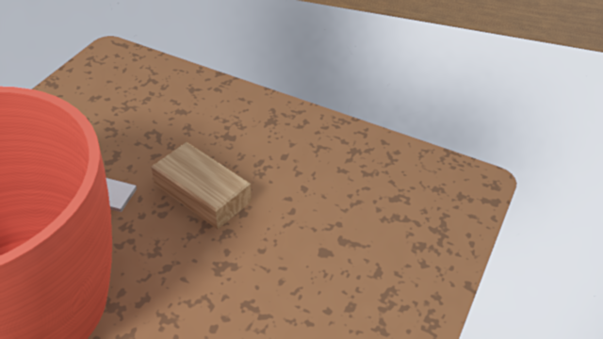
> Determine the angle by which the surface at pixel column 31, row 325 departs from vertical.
8°
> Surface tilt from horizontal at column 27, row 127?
86°
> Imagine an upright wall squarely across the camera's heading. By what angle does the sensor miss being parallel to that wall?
45°
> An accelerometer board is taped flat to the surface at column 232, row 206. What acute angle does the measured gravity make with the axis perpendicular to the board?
90°
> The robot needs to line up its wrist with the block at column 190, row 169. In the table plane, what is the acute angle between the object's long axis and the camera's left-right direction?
40°
